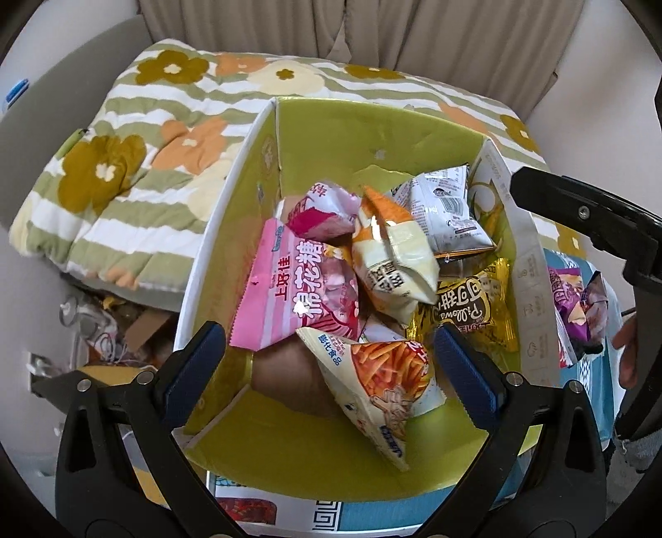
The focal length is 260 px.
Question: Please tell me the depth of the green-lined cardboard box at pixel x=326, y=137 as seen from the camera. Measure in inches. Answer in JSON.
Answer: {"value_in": 10}

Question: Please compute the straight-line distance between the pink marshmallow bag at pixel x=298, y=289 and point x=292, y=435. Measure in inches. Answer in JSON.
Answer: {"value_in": 4}

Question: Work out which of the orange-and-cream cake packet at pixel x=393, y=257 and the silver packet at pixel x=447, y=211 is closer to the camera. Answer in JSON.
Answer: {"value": "orange-and-cream cake packet"}

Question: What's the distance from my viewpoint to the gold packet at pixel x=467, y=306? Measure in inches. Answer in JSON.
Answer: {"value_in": 8}

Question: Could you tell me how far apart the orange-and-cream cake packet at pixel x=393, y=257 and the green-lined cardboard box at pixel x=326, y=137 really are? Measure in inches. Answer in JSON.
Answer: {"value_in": 6}

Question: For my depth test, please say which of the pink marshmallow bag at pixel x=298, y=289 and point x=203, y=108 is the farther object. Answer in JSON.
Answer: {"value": "point x=203, y=108"}

